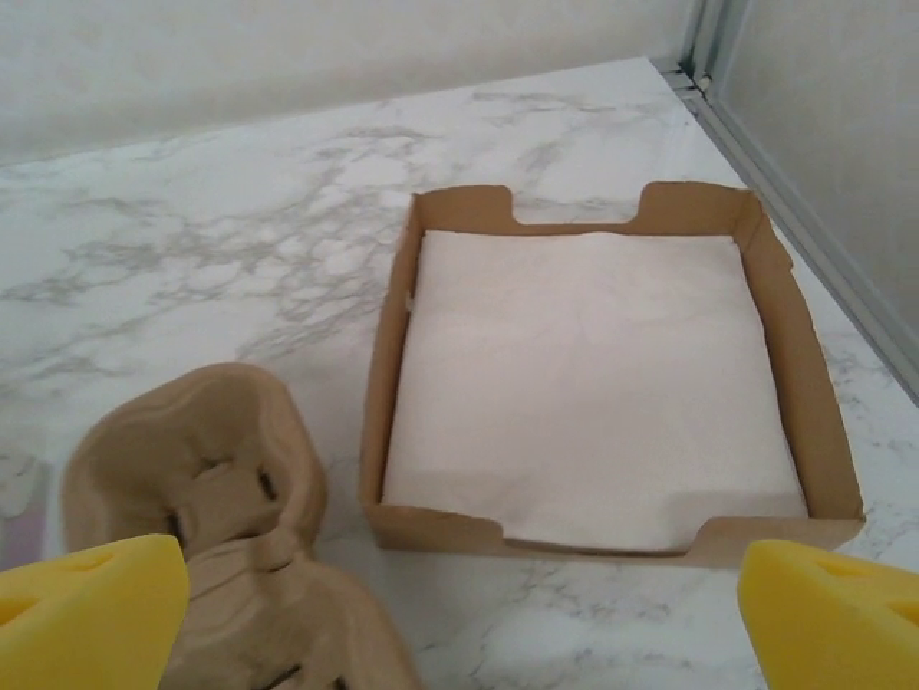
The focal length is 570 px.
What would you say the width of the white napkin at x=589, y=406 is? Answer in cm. Somewhere near 19.8cm.
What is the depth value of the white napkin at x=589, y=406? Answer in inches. Somewhere near 11.9in.
